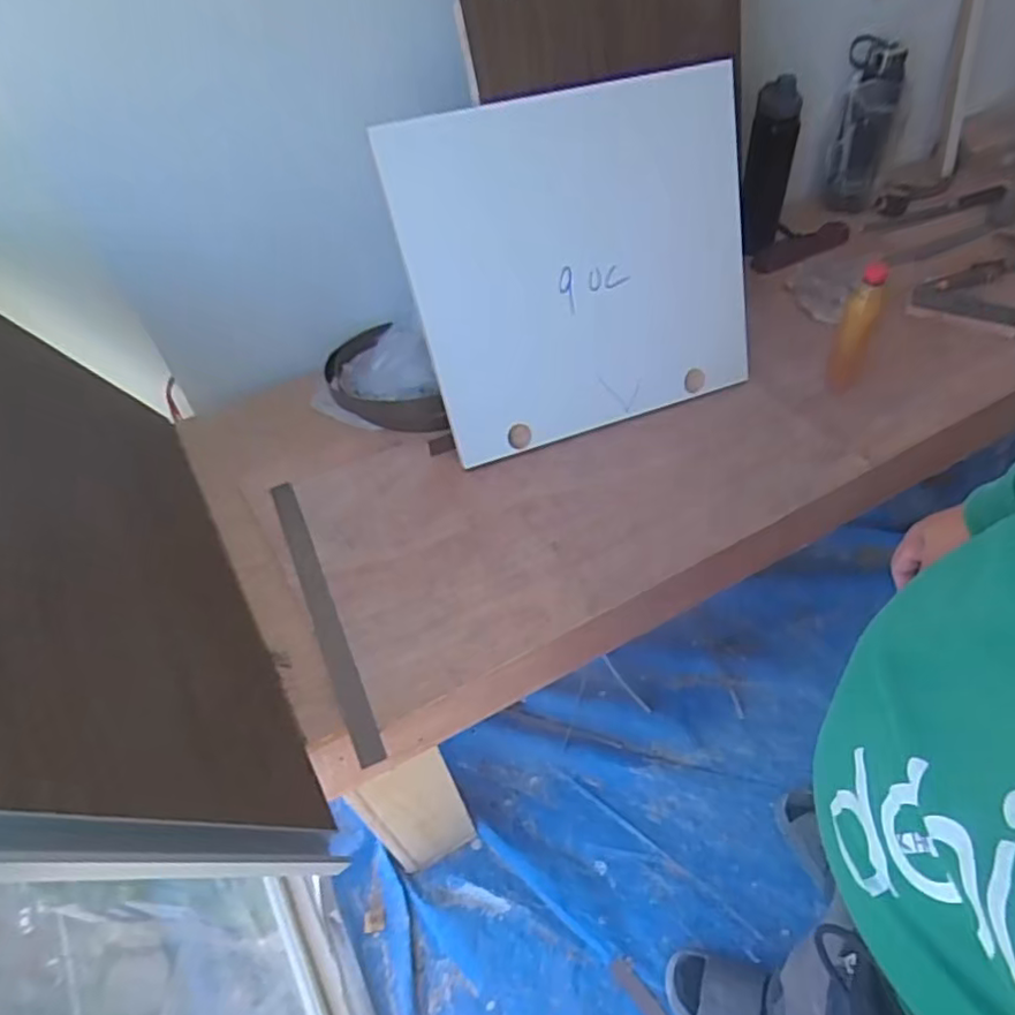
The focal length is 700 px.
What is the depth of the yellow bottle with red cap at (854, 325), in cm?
99.2
